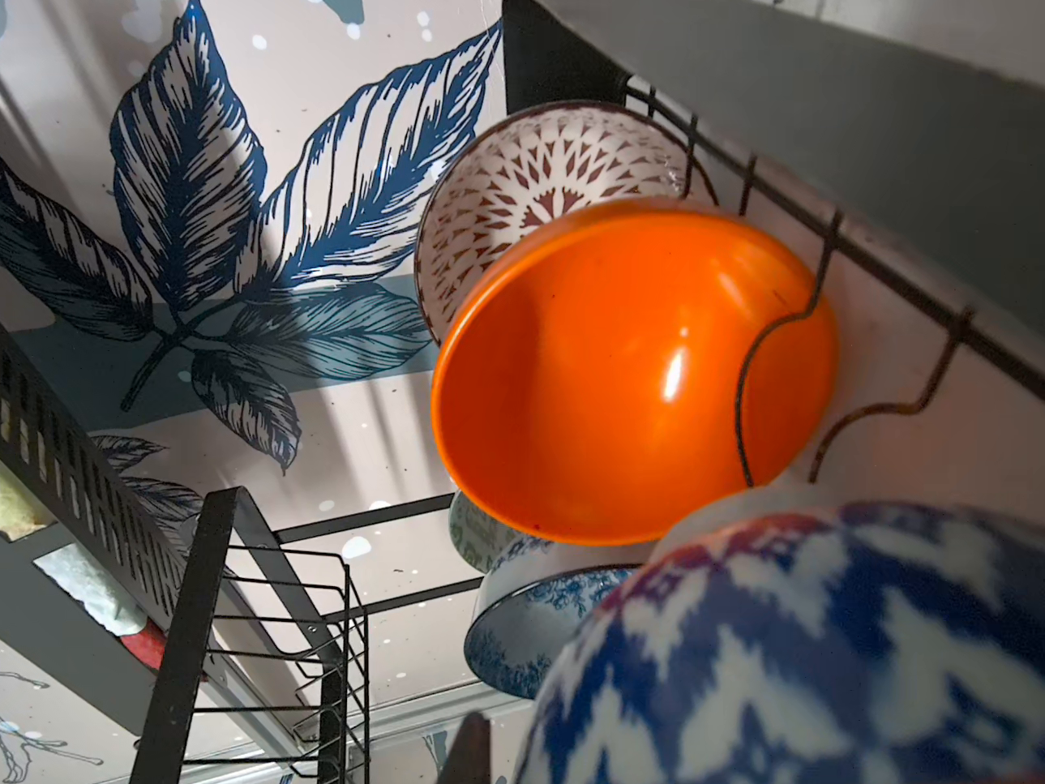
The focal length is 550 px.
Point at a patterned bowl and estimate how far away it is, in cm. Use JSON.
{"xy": [563, 157], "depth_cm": 20.2}
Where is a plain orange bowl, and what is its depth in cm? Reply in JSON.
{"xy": [601, 336], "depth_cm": 15.6}
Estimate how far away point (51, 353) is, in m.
0.384
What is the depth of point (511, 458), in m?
0.167
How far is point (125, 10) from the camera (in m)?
0.279
